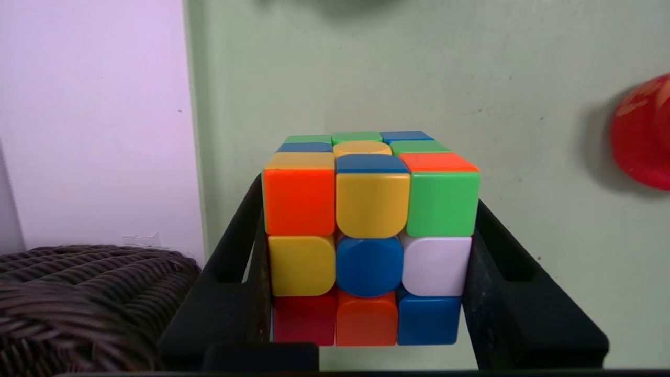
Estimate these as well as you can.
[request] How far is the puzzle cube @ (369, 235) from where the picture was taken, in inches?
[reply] ~3.9 in
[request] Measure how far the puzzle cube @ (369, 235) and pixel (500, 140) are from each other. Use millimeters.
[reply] ~96 mm
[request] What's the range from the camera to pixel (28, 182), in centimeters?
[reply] ~24.8 cm
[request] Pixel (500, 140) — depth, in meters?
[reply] ~0.156 m
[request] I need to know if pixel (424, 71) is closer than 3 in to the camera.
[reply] no
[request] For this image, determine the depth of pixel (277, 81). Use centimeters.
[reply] ~17.7 cm
